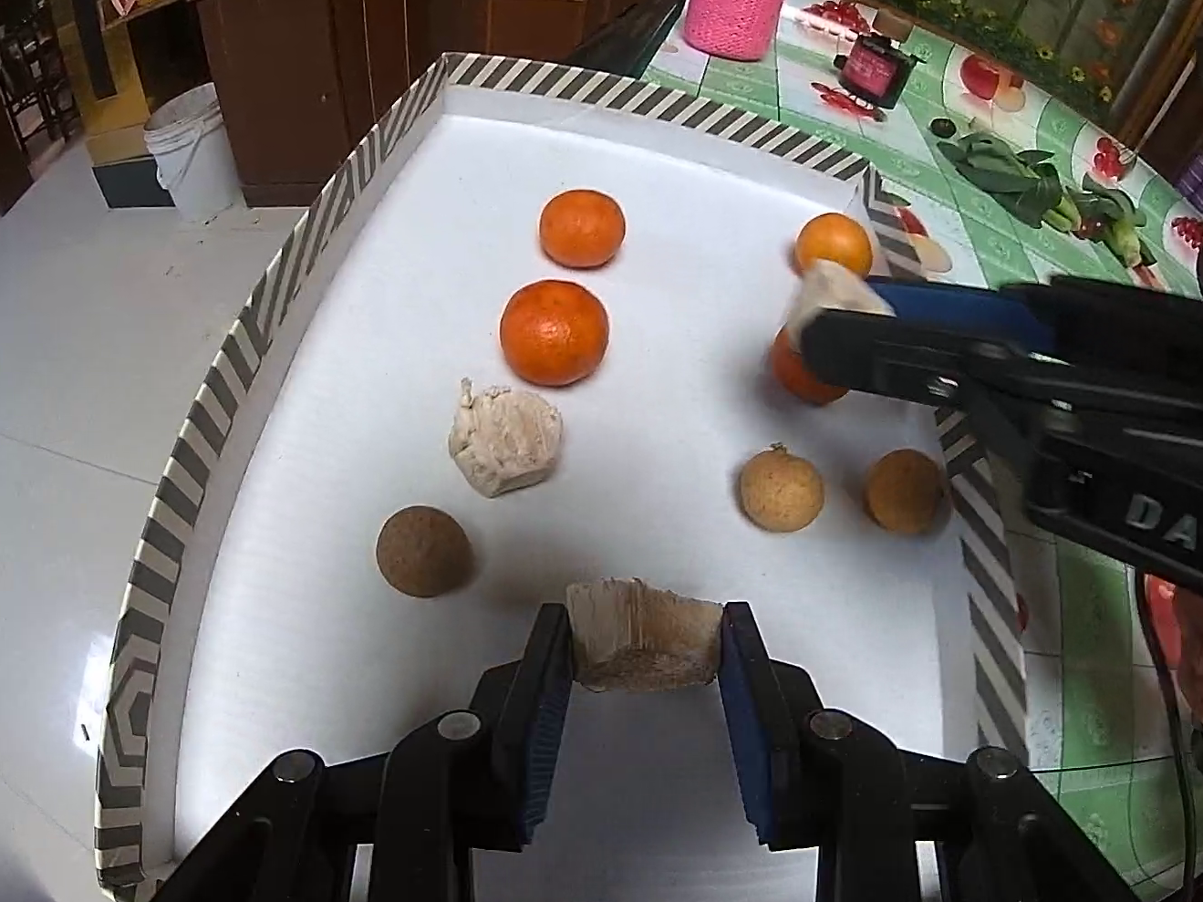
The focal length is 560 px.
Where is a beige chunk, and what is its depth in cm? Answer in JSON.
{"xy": [645, 635], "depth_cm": 10.1}
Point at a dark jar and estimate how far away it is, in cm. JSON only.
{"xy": [875, 69], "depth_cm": 36.0}
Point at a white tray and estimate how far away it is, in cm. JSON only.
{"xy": [670, 149], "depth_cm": 24.4}
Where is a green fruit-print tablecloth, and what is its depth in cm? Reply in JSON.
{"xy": [1080, 741], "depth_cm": 15.1}
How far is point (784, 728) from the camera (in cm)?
7.6
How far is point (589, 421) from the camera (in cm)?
16.9
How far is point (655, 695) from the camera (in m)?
0.136
